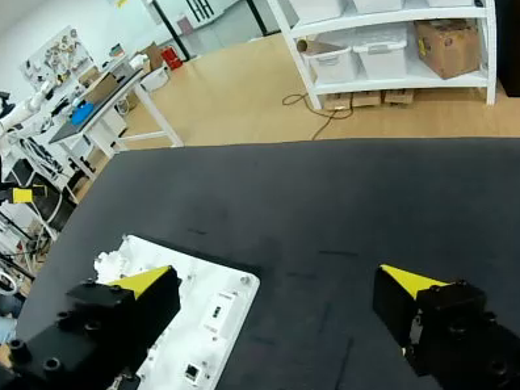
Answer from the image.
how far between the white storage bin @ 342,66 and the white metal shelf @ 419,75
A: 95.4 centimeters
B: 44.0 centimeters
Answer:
B
